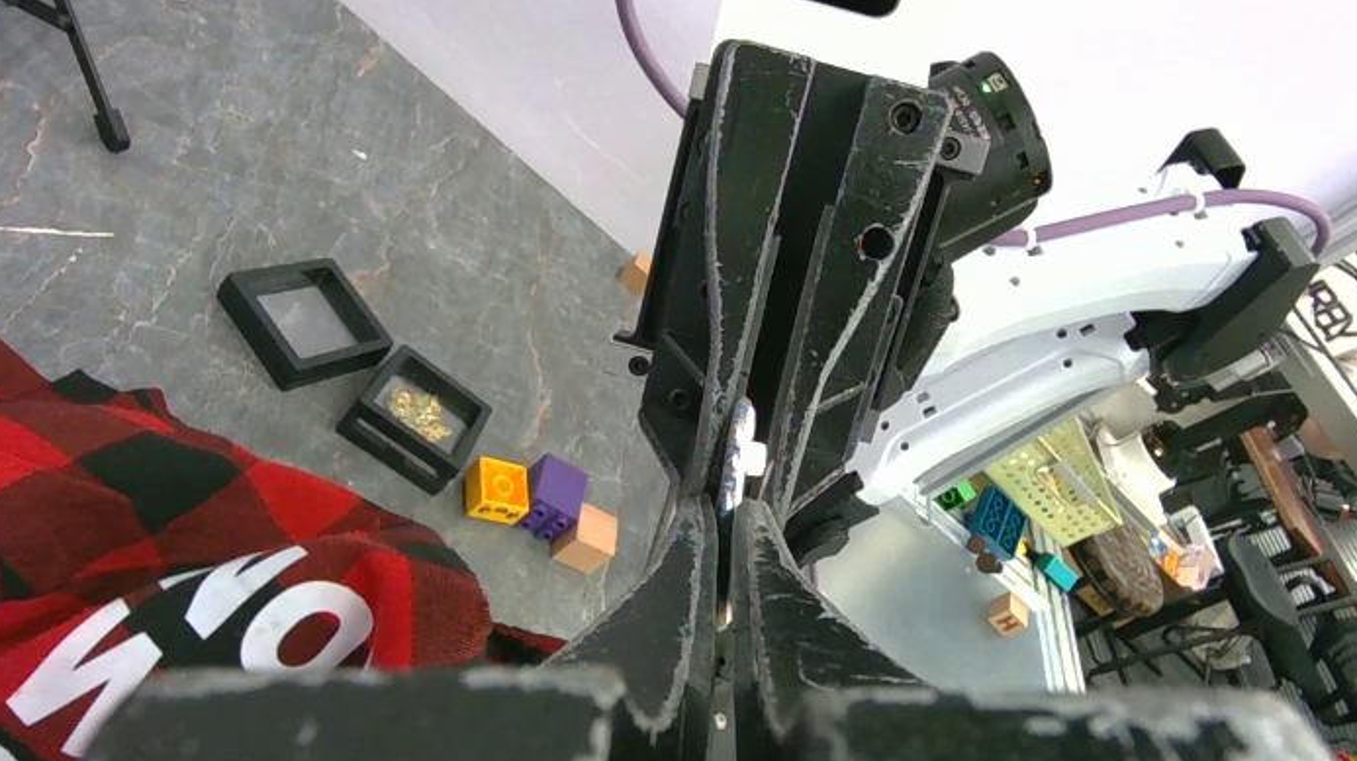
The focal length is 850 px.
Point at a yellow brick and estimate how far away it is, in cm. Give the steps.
Pixel: (496, 482)
Endpoints: (465, 483), (528, 498)
Apparent size = √((528 - 465)² + (498 - 483)²) = 65 px
Actual size ≈ 3.8 cm
Distance = focal length · actual size / apparent size = 850 · 3.8 / 65 = 49.7 cm
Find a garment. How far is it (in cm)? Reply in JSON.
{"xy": [116, 552], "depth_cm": 29.8}
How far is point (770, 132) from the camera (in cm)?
20.2
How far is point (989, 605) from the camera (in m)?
0.923
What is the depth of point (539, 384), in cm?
61.9
